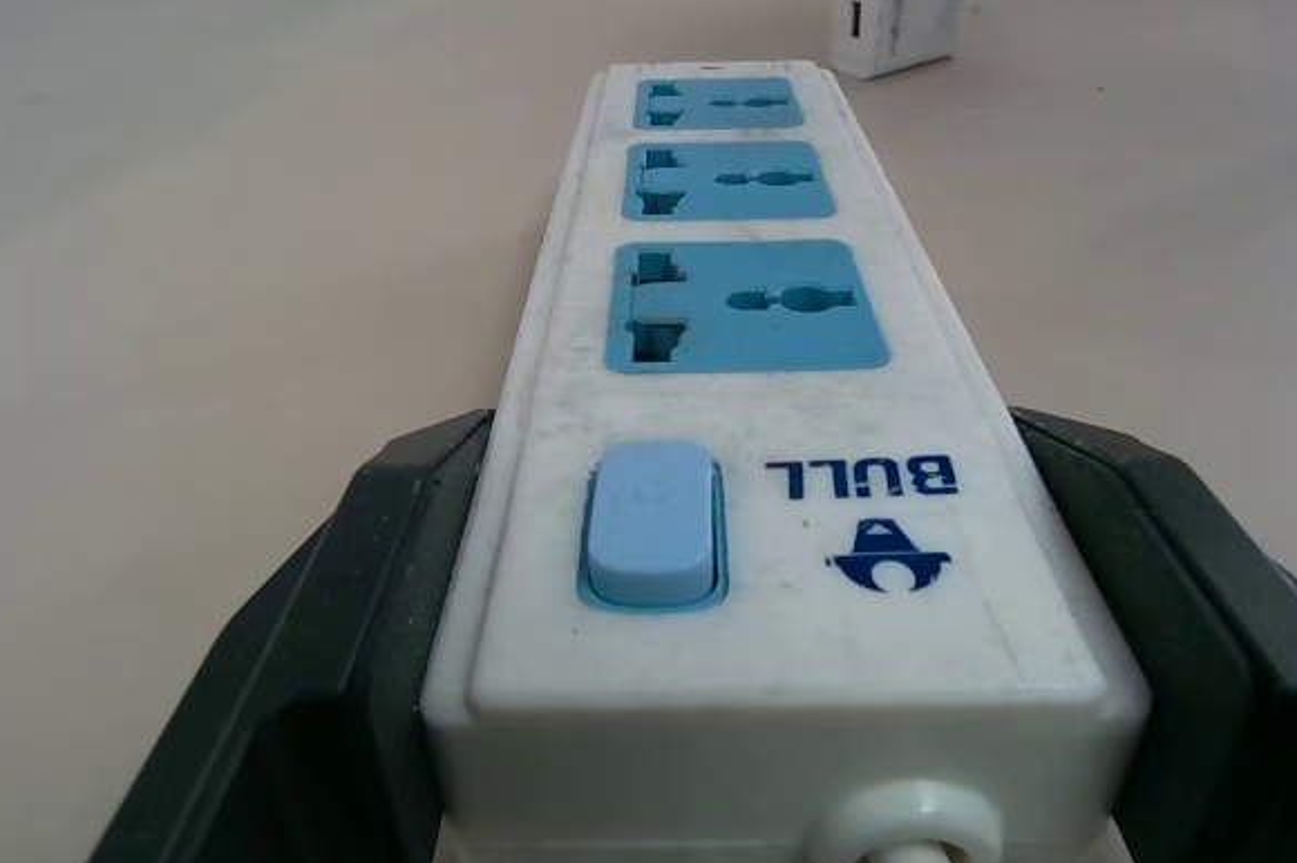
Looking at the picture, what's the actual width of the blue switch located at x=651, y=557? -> 12 mm
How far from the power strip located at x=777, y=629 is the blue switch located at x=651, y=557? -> 11 mm
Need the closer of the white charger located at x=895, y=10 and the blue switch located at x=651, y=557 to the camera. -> the blue switch
